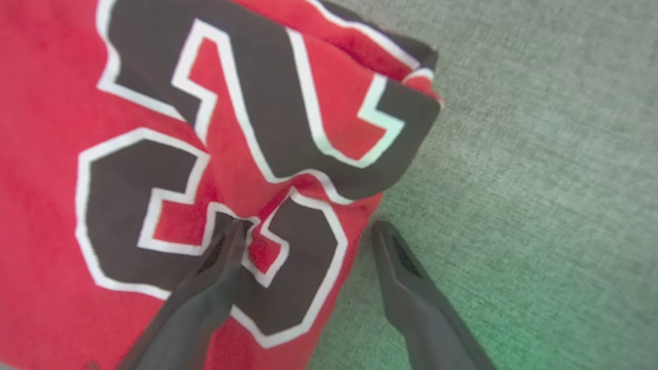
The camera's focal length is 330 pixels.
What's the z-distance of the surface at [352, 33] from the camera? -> 7.9 cm
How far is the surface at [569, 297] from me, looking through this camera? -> 9.1 cm
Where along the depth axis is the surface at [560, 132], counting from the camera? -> 9.0 cm
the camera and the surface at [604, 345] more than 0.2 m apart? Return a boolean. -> False
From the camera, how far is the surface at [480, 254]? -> 9.3 cm
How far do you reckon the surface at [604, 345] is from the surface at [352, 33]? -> 10.3 cm
